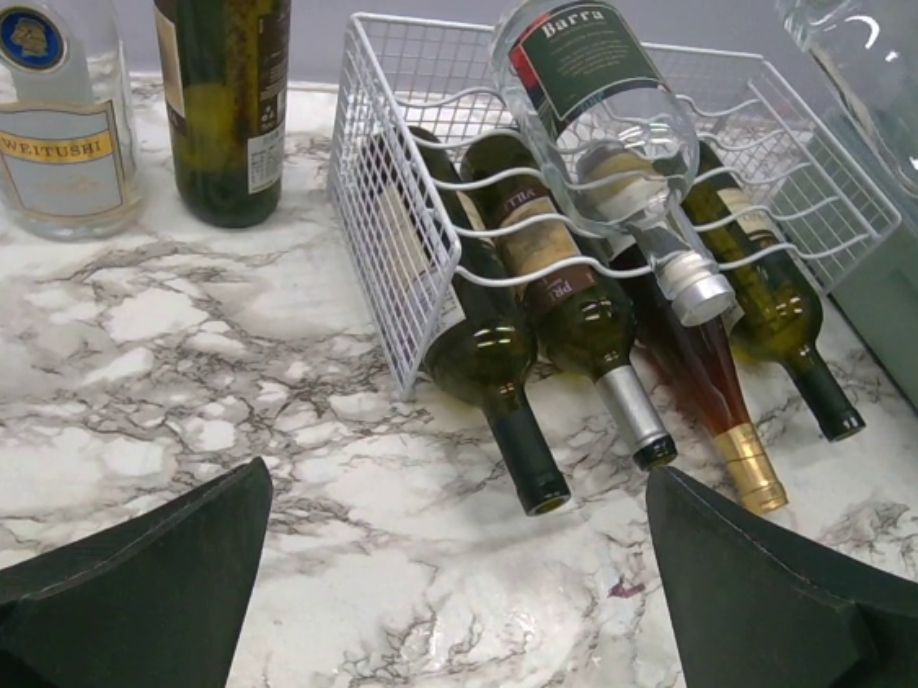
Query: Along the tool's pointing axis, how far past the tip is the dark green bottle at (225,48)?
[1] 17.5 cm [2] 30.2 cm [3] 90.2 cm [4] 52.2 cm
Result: 2
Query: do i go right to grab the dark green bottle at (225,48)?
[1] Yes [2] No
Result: 2
